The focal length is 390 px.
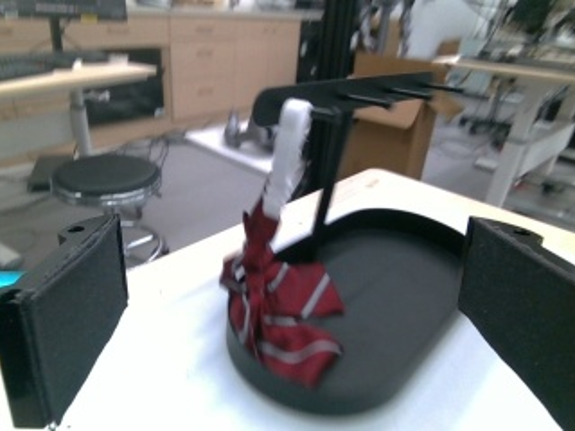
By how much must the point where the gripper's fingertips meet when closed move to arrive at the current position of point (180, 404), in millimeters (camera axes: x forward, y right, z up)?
(145, -72, -122)

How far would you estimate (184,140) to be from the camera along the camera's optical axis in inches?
107.42

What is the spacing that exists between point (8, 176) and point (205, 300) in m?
2.172

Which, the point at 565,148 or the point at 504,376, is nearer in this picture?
the point at 504,376

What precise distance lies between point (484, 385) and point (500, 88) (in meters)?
4.242

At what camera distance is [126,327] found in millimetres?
313

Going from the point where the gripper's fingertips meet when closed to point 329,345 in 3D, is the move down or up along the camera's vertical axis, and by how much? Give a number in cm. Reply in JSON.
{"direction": "down", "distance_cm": 9.3}

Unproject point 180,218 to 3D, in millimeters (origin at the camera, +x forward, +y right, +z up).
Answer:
(1772, -498, -12)

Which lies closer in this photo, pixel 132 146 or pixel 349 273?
pixel 349 273

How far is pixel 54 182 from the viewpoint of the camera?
1.033m

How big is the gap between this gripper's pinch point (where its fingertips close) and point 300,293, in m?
0.253

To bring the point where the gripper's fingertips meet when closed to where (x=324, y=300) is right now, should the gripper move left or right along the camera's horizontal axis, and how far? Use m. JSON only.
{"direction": "right", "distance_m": 0.034}

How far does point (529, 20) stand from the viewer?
2.342m

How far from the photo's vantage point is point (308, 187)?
1.510m

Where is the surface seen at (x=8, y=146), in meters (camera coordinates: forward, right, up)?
(1.476, -1.133, 0.282)

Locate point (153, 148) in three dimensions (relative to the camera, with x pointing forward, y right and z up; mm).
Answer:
(2560, -906, 455)

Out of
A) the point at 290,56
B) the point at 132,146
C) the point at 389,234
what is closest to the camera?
the point at 389,234

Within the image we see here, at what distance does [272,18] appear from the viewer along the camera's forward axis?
10.088 ft

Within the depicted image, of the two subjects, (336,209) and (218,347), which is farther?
(336,209)

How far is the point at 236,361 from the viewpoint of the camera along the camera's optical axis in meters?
0.283

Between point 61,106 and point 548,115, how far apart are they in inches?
115.52

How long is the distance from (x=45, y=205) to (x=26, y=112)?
610 mm

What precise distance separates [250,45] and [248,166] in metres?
1.231

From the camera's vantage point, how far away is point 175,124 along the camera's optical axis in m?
2.817

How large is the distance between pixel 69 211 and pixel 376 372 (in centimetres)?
178.1

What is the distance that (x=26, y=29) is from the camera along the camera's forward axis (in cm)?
187.8

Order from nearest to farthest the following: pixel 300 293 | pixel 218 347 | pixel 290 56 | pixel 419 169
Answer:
1. pixel 218 347
2. pixel 300 293
3. pixel 419 169
4. pixel 290 56
